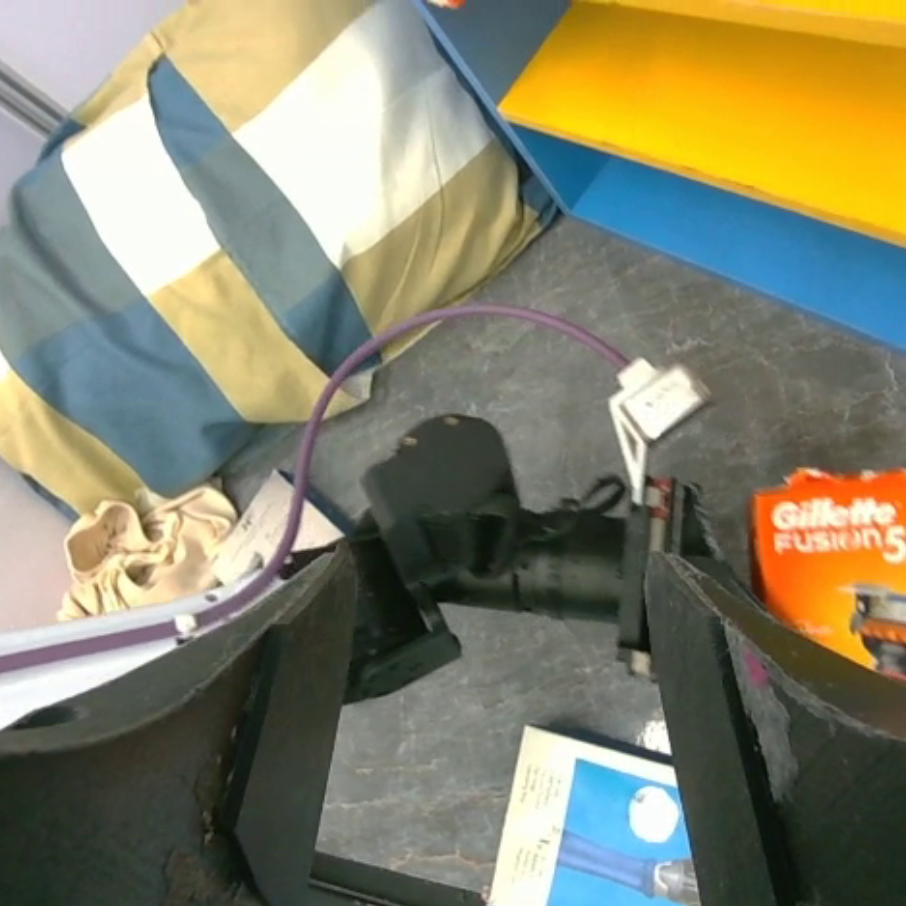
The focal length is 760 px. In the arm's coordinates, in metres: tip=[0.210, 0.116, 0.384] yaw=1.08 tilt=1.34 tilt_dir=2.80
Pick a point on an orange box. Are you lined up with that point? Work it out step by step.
Orange box: pixel (862, 559)
Spot straight below the gripper: (825, 727)
Gap right in the picture ≈ 0.046 m
Gap up in the picture ≈ 0.067 m
Picture right, in the arm's axes = (cos(yaw), sin(yaw)) = (cos(1.08), sin(1.08)) = (0.471, 0.882)
Picture up, in the arm's axes = (-sin(yaw), cos(yaw)) = (-0.882, 0.471)
Move = gap right × picture right + gap up × picture up = 0.046 × (0.471, 0.882) + 0.067 × (-0.882, 0.471) = (-0.037, 0.072) m
Goal = tip + move = (0.210, 0.116) + (-0.037, 0.072) = (0.173, 0.188) m
Length of the move = √((-0.037)² + 0.072²) = 0.081 m
Lined up (within 0.02 m)? 0.081 ≥ 0.02, so no
